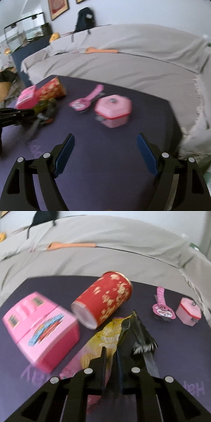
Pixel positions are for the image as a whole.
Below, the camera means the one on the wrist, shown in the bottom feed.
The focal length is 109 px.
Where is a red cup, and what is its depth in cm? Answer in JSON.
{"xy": [104, 299], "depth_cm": 14.1}
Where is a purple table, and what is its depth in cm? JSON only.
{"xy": [182, 370], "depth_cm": 13.7}
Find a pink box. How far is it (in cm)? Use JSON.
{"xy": [40, 328], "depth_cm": 10.4}
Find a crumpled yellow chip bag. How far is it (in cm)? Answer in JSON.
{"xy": [104, 338], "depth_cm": 13.9}
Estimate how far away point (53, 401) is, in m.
0.046
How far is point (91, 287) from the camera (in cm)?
15.4
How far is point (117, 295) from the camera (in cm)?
15.2
